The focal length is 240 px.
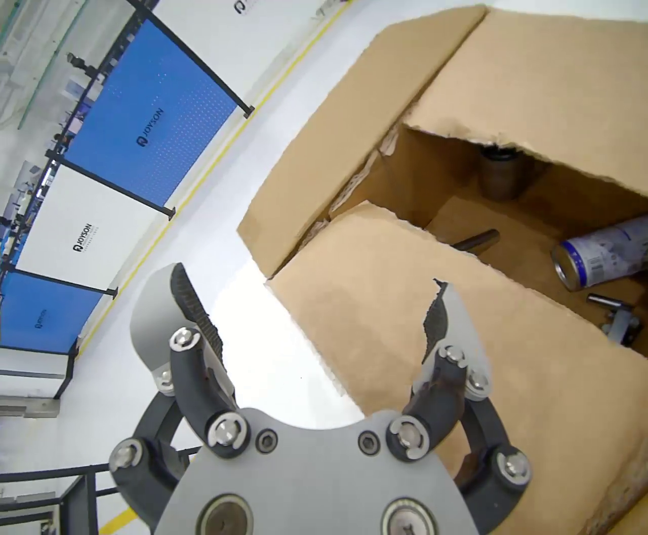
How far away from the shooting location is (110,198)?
2375 millimetres

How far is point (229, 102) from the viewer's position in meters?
2.31

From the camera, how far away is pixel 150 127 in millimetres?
2160

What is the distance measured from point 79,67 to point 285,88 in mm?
3683

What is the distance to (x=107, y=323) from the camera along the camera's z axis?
287.8 centimetres

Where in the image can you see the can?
[597,259]

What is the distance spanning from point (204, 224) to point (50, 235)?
171.6 cm

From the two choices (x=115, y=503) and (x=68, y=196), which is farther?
(x=68, y=196)

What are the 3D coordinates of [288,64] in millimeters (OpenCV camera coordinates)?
(-251, -2040, 2273)

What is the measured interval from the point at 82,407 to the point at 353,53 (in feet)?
14.54

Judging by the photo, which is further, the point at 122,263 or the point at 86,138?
the point at 122,263

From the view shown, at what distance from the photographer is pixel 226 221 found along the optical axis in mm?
2010

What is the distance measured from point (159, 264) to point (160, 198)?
2.379 ft

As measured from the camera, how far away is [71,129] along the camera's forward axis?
193.3 cm

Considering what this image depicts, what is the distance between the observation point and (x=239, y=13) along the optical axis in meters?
1.91

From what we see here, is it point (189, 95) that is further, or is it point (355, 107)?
point (189, 95)

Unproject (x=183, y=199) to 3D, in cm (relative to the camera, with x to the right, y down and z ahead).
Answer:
(-147.5, -82.5, 267.7)

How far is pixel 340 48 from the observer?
1.87 metres
